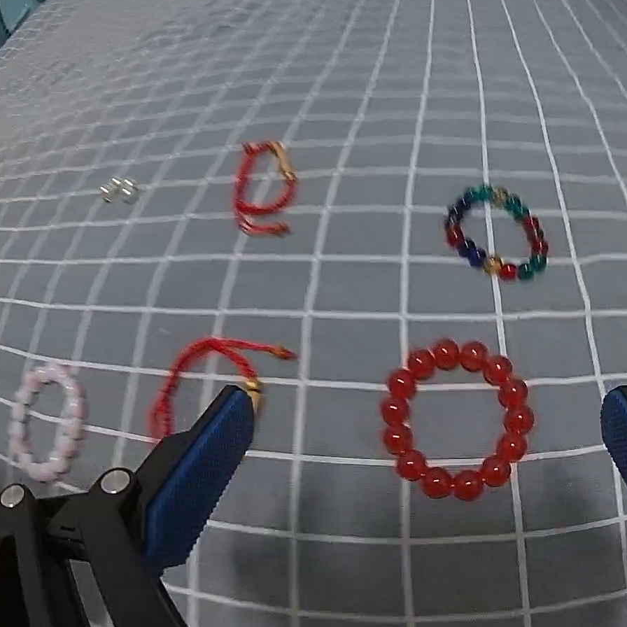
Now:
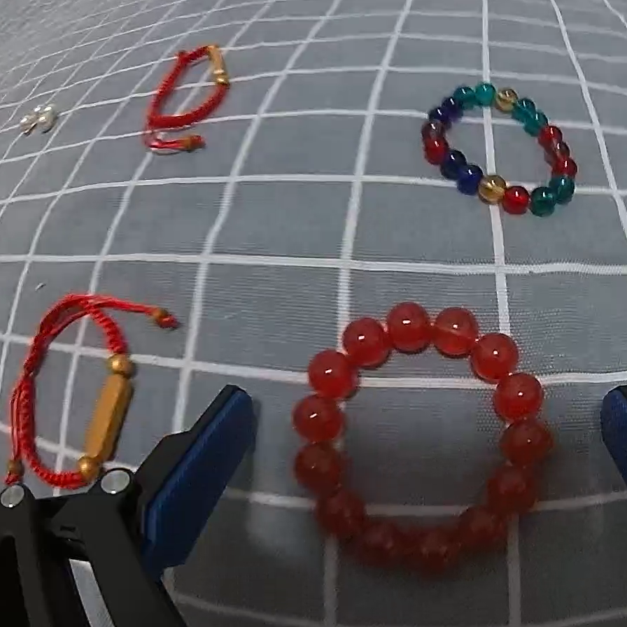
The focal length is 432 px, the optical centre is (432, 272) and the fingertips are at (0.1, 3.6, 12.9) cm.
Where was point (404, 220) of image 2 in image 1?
[438, 286]
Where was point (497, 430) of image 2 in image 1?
[501, 413]
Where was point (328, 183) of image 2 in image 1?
[385, 262]
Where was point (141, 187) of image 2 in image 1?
[244, 261]
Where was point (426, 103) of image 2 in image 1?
[445, 201]
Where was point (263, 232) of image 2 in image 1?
[345, 296]
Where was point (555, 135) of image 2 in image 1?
[534, 224]
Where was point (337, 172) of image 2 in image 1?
[390, 254]
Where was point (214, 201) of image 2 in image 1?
[305, 273]
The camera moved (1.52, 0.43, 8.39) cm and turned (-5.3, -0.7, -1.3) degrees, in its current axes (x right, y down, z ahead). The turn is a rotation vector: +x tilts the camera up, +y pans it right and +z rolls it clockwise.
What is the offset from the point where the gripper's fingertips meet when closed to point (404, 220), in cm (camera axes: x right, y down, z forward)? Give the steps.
Match in image 1: (438, 286)
Lens distortion: small
Corrected for the turn = (438, 286) rotated by (5.3, 0.7, 1.3) degrees = (443, 246)
Parallax in x = 443 - 404 = 39 px
Pixels from centre = 443 - 432 = 11 px
Depth = (focal length · move right - pixels from centre · move ahead) / parallax = (432 · 1.52 - 11 · 8.39) / 39 = (656.64 - 92.29) / 39 = 564.35 / 39 = 14.5 cm
Right of the camera = (x - centre x) · depth / focal length = (404 - 432) · 14.5 / 432 = -0.9 cm
Down from the camera = (y - centre y) · depth / focal length = (220 - 272) · 14.5 / 432 = -1.7 cm
From the fingertips = (right, down, depth) - fingertips = (-0.9, -1.7, 14.5) - (0.1, 3.6, 12.9) = (-1.0, -5.3, 1.6) cm
Between the fingers? no
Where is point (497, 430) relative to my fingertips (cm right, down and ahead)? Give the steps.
Match in image 1: (501, 413)
Lens distortion: small
Corrected for the turn = (501, 413) rotated by (5.3, 0.7, 1.3) degrees = (502, 372)
Parallax in y = 372 - 430 = -58 px
Pixels from centre = 372 - 272 = 100 px
Depth = (focal length · move down - pixels from centre · move ahead) / parallax = (432 · 0.43 - 100 · 8.39) / (-58) = (185.76 - 839) / (-58) = -653.24 / (-58) = 11.3 cm
Right of the camera ≈ 1.8 cm
Down from the camera ≈ 4.4 cm
From the fingertips = (right, down, depth) - fingertips = (1.8, 4.4, 11.3) - (0.1, 3.6, 12.9) = (1.7, 0.8, -1.6) cm
Between the fingers? yes
